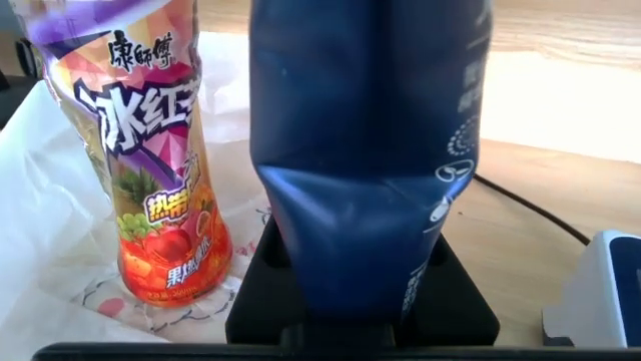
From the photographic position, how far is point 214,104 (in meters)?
0.293

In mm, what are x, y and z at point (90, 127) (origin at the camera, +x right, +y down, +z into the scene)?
(-100, -24, 142)

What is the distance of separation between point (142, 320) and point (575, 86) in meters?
0.467

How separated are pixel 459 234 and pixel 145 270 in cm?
26.3

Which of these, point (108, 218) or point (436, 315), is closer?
point (436, 315)

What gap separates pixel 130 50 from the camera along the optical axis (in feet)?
0.418

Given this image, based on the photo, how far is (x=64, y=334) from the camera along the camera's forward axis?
0.187 m

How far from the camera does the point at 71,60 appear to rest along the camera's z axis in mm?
124

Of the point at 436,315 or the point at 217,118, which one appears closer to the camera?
the point at 436,315

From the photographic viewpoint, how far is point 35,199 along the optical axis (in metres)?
0.194

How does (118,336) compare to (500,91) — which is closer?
(118,336)

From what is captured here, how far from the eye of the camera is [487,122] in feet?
1.357

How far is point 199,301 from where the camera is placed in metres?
0.215

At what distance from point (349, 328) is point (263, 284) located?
0.022 metres

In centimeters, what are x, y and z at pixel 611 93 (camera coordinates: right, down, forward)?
(31.7, -9.6, 35.3)

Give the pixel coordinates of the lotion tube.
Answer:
(371,150)

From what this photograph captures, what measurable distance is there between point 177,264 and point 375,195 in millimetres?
173

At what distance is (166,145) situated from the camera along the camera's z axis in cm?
15.4
